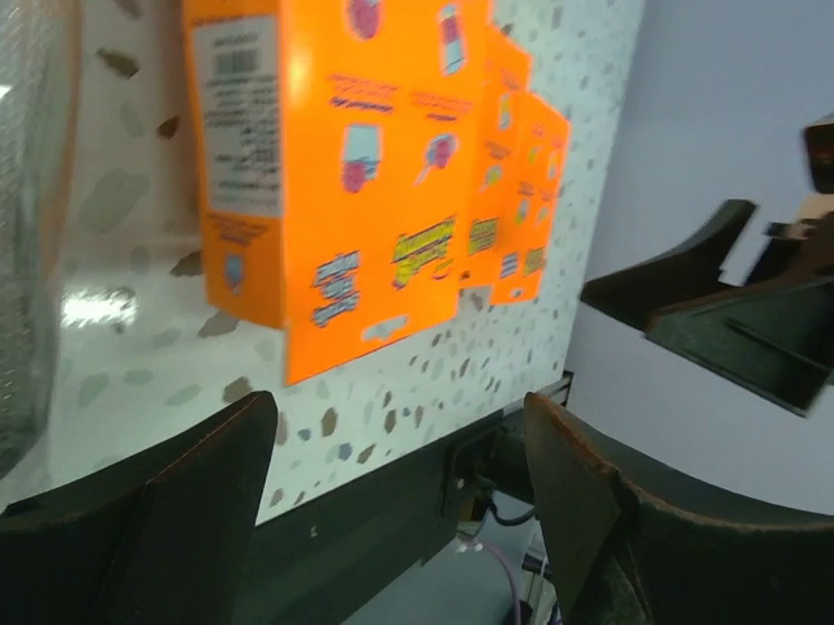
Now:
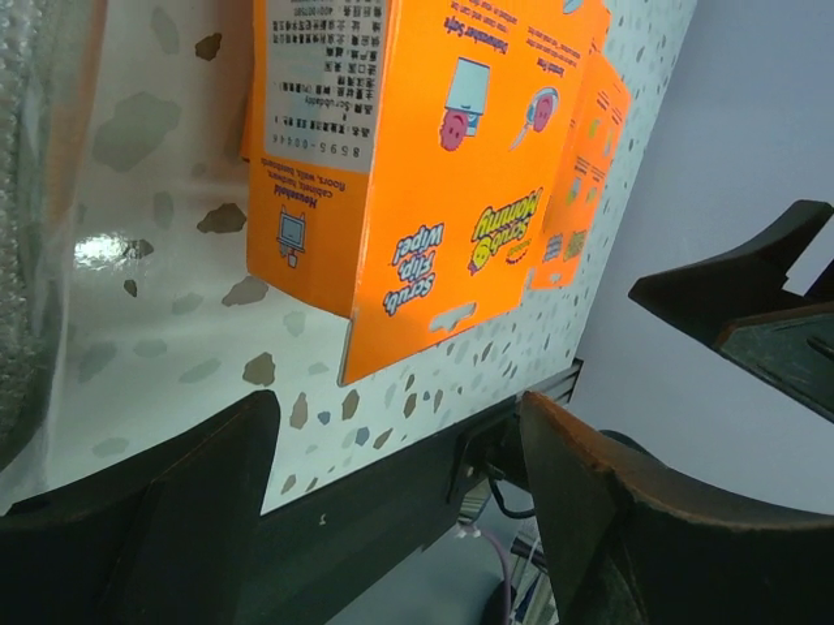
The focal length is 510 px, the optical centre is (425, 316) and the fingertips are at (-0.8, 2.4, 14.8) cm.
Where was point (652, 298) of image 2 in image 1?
[602, 300]
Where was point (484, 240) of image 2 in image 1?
[403, 261]
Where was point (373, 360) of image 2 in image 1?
[313, 364]
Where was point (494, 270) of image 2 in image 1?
[420, 285]
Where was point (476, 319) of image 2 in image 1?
[410, 329]
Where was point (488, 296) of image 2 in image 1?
[418, 308]
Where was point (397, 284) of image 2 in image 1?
[323, 302]
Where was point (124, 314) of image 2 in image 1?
[113, 348]
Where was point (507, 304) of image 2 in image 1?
[441, 314]
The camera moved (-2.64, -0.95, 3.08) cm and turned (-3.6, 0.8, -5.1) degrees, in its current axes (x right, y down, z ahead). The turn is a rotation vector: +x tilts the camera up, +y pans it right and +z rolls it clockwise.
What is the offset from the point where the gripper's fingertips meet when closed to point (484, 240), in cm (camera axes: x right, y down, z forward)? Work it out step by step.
Match in image 1: (403, 261)
Lens distortion: small
With the camera's turn undone = (403, 261) rotated by (3.6, -0.8, 5.1) degrees = (402, 226)
Parallax in x = 402 - 484 = -82 px
Pixels from centre = 402 - 425 = -23 px
Depth = (focal length · move right - pixels from centre · move ahead) / parallax = (510 · (-2.64) - (-23) · 3.08) / (-82) = (-1346.4 - (-70.84)) / (-82) = -1275.56 / (-82) = 15.6 cm
Right of the camera = (x - centre x) · depth / focal length = (484 - 425) · 15.6 / 510 = 1.8 cm
Down from the camera = (y - centre y) · depth / focal length = (240 - 316) · 15.6 / 510 = -2.3 cm
From the fingertips = (right, down, depth) - fingertips = (1.8, -2.3, 15.6) - (-0.8, 2.4, 14.8) = (2.6, -4.7, 0.8) cm
Between the fingers? no
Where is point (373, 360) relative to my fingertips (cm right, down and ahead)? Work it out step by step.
Match in image 1: (313, 364)
Lens distortion: small
With the camera's turn undone = (313, 364) rotated by (3.6, -0.8, 5.1) degrees = (303, 322)
Parallax in x = 303 - 373 = -70 px
Pixels from centre = 303 - 425 = -122 px
Depth = (focal length · move right - pixels from centre · move ahead) / parallax = (510 · (-2.64) - (-122) · 3.08) / (-70) = (-1346.4 - (-375.76)) / (-70) = -970.64 / (-70) = 13.9 cm
Right of the camera = (x - centre x) · depth / focal length = (373 - 425) · 13.9 / 510 = -1.4 cm
Down from the camera = (y - centre y) · depth / focal length = (360 - 316) · 13.9 / 510 = 1.2 cm
From the fingertips = (right, down, depth) - fingertips = (-1.4, 1.2, 13.9) - (-0.8, 2.4, 14.8) = (-0.6, -1.2, -0.9) cm
Between the fingers? maybe
